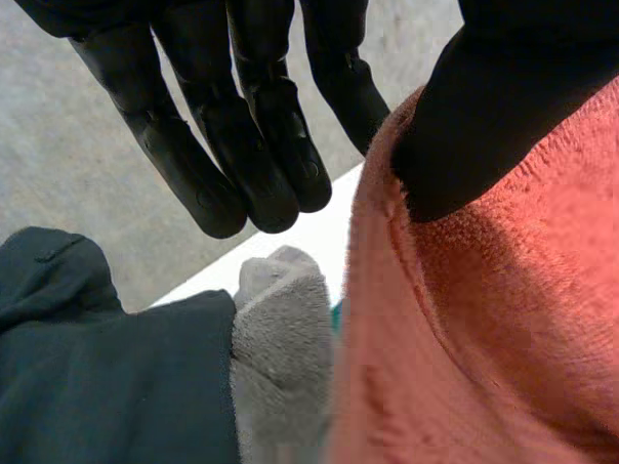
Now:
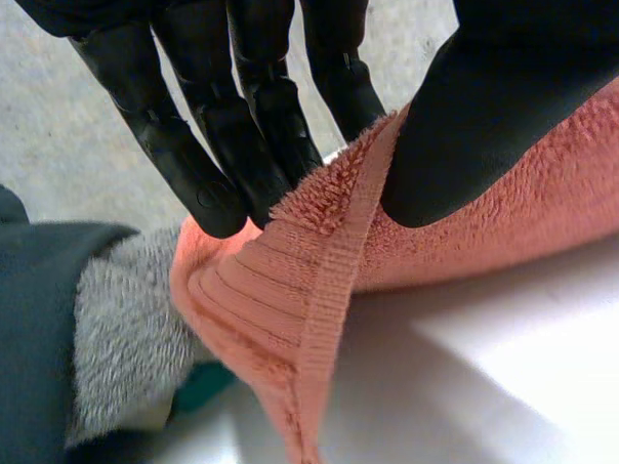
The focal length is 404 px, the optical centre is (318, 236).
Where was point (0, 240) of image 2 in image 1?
[149, 342]
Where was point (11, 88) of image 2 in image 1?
[62, 121]
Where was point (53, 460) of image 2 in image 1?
out of view
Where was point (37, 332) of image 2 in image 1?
[212, 436]
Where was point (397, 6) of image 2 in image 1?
[423, 14]
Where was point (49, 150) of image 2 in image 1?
[99, 176]
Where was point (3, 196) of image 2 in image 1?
[88, 248]
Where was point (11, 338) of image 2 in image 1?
[195, 442]
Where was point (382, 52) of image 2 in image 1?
[408, 61]
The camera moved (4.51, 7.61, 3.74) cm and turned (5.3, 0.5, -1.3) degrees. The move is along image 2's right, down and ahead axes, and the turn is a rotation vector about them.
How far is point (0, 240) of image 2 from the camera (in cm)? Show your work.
Match in image 1: (149, 342)
Lens distortion: small
Corrected for the turn = (149, 342) rotated by (-5.3, -0.5, 1.3) degrees = (137, 379)
Parallax in y = 379 - 240 = 139 px
Pixels from centre = 379 - 236 = 143 px
Depth = (focal length * move down - pixels from centre * move ahead) / parallax = (404 * 7.61 - 143 * 3.74) / 139 = (3074.44 - 534.82) / 139 = 2539.62 / 139 = 18.3 cm
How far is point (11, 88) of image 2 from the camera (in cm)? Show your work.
Match in image 1: (62, 121)
Lens distortion: small
Corrected for the turn = (62, 121) rotated by (-5.3, -0.5, 1.3) degrees = (65, 154)
Parallax in y = 154 - 88 = 66 px
Pixels from centre = 154 - 236 = -82 px
Depth = (focal length * move down - pixels from centre * move ahead) / parallax = (404 * 7.61 - (-82) * 3.74) / 66 = (3074.44 - (-306.68)) / 66 = 3381.12 / 66 = 51.2 cm
